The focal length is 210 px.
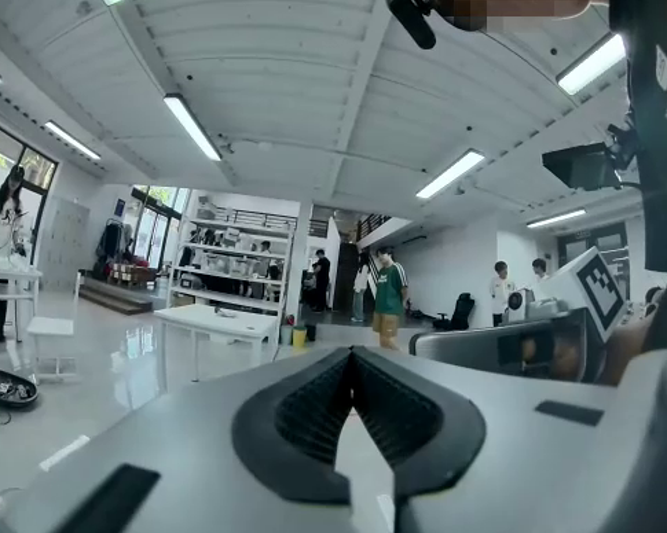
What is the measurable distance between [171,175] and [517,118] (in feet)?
18.30

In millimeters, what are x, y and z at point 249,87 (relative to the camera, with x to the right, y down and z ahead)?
(-844, -1702, 1508)

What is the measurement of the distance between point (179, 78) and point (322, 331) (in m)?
4.16

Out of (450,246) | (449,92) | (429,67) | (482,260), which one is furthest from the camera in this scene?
(450,246)

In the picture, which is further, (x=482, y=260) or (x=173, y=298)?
(x=482, y=260)

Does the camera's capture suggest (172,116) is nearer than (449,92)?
No

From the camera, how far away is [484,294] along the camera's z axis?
3.46m

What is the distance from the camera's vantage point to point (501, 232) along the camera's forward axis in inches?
127.30

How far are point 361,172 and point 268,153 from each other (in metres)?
1.42

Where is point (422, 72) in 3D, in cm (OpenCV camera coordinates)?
(70.5, -155.2, 115.5)

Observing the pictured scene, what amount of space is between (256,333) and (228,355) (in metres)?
1.65

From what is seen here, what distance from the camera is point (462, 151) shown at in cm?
202.6

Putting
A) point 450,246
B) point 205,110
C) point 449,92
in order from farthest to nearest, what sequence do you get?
point 450,246
point 205,110
point 449,92

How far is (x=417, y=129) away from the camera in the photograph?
1.85m

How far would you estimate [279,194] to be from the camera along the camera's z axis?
3.72 meters

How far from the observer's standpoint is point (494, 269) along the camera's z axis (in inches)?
129.22

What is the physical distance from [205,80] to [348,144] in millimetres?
1757

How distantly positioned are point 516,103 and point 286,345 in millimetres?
4165

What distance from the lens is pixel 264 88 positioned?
60.05 inches

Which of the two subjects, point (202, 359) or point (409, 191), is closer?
point (202, 359)

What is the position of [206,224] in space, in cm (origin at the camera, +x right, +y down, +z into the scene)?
(-220.5, -68.7, 327.3)

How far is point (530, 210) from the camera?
299.8 centimetres

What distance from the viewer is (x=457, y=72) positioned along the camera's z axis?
41.71 inches
